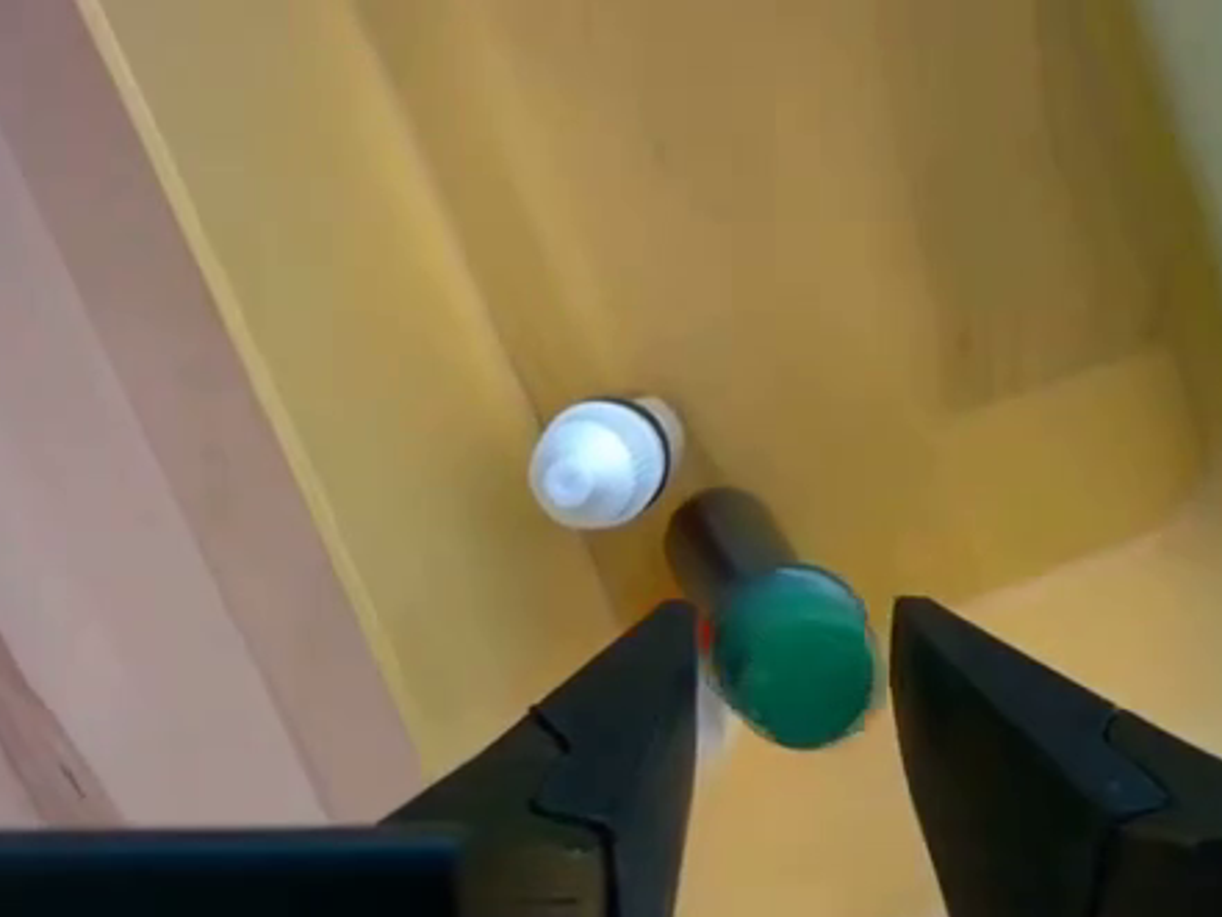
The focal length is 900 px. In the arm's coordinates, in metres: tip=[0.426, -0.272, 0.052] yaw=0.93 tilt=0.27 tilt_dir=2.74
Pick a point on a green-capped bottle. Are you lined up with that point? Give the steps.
Green-capped bottle: pixel (774, 624)
Spot straight below the gripper: (811, 653)
Offset right in the picture ~ -0.005 m
Offset up in the picture ~ 0.005 m
Picture right, in the arm's axes = (cos(yaw), sin(yaw)) = (cos(0.93), sin(0.93)) = (0.598, 0.802)
Picture up, in the arm's axes = (-sin(yaw), cos(yaw)) = (-0.802, 0.598)
Move = offset right * picture right + offset up * picture up = -0.005 * (0.598, 0.802) + 0.005 * (-0.802, 0.598) = (-0.007, -0.001) m
Target = tip + move = (0.426, -0.272) + (-0.007, -0.001) = (0.419, -0.273) m
Distance to move = sqrt((-0.007)**2 + (-0.001)**2) = 0.007 m
Lined up (within 0.02 m)? 0.007 < 0.02, so yes
